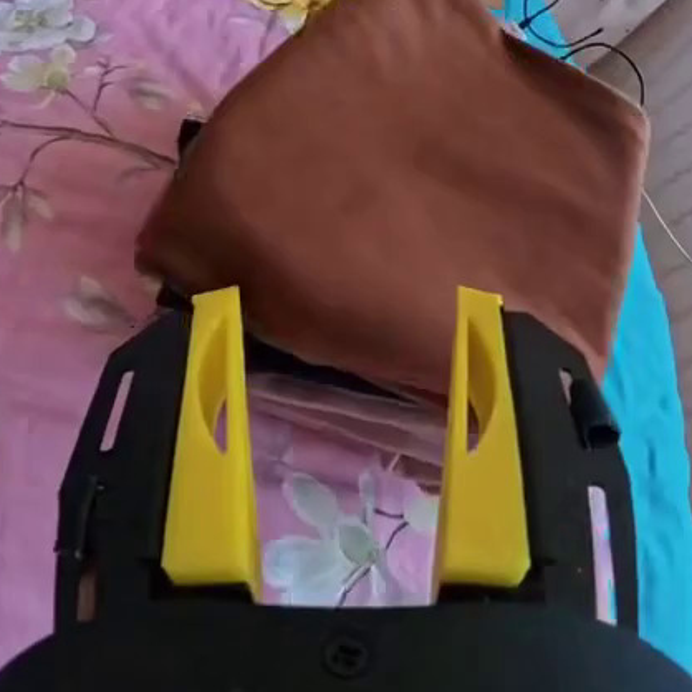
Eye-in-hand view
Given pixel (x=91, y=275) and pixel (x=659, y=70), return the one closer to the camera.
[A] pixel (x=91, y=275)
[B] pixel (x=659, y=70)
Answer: A
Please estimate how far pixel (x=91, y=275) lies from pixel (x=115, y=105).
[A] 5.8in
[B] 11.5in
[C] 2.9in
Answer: A
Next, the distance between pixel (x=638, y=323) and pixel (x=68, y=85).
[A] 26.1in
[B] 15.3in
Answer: A
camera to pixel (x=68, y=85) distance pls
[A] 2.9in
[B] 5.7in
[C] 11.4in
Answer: C
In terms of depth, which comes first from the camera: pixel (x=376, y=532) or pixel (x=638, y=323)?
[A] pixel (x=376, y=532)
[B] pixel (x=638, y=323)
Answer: A
